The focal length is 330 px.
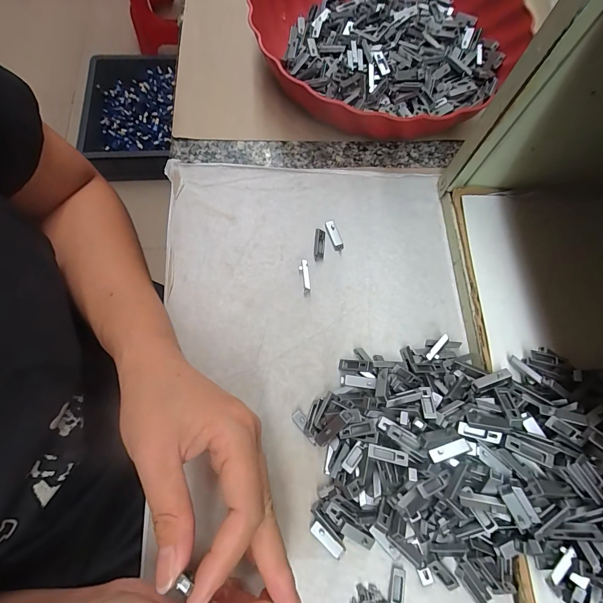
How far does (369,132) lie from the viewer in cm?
28.3

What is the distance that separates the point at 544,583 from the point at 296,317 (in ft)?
0.711

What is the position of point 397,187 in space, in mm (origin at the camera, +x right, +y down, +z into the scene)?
(84, -100, 288)

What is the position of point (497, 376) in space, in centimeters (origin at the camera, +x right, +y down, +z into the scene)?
(12.9, 4.9, 21.7)

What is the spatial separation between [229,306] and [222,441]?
0.117 meters

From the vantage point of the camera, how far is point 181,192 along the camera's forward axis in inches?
10.99

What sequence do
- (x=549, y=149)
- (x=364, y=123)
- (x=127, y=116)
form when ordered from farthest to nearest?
(x=127, y=116) > (x=364, y=123) > (x=549, y=149)

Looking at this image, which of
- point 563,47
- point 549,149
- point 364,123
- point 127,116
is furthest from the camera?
point 127,116

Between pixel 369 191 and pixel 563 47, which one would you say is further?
pixel 369 191

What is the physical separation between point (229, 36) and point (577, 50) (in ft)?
0.882

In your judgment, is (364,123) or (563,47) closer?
(563,47)

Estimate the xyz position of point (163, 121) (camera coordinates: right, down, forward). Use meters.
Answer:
(-0.447, -0.583, 1.070)

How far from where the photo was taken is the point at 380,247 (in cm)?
27.3

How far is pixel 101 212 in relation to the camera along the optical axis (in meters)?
0.269

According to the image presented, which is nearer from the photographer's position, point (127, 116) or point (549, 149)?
point (549, 149)

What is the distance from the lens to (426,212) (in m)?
0.286

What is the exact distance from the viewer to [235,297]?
0.829 ft

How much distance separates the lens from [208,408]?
162 millimetres

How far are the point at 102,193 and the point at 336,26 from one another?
0.874ft

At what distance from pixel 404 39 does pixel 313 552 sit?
0.419m

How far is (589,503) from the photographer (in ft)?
0.584

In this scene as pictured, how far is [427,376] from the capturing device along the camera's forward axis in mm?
231

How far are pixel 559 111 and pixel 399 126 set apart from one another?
4.03 inches
